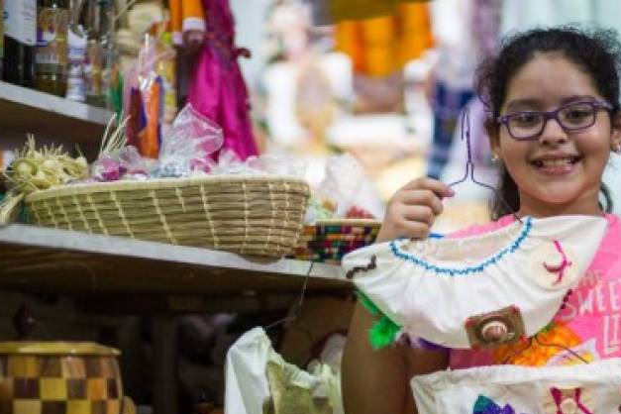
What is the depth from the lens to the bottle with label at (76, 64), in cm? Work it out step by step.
Opposite edges: (78, 27), (77, 101)
Real size across the view: about 16.1 cm
Apparent size = sqrt((78 - 77)^2 + (101 - 27)^2) = 74 px
Focal length: about 1360 px
Depth = focal length * real size / apparent size = 1360 * 16.1 / 74 = 295.9 cm
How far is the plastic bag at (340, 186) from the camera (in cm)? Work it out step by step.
Opposite edges: (342, 155), (342, 218)
Real size across the view: about 14.9 cm
Apparent size = 218 - 155 = 63 px
Depth = focal length * real size / apparent size = 1360 * 14.9 / 63 = 321.7 cm
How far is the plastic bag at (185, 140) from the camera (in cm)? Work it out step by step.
Opposite edges: (188, 104), (188, 176)
Real size across the view: about 14.5 cm
Apparent size = 176 - 104 = 72 px
Depth = focal length * real size / apparent size = 1360 * 14.5 / 72 = 273.9 cm
